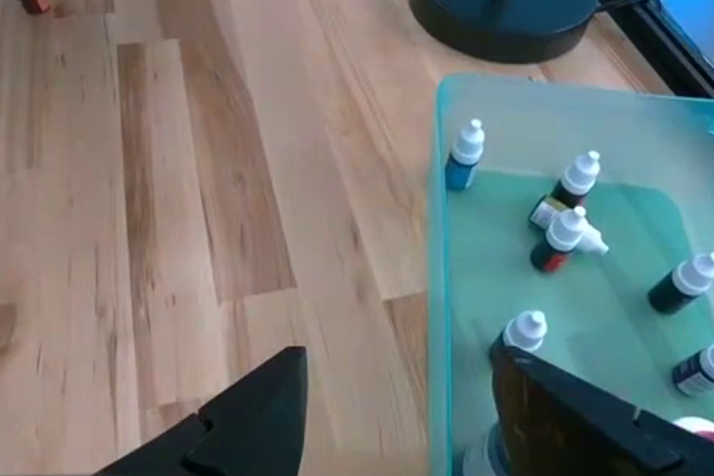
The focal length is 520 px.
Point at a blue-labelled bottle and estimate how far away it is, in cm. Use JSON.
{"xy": [468, 148], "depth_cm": 30.3}
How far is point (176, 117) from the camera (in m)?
0.347
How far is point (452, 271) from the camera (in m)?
0.303
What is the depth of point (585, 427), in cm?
7.1
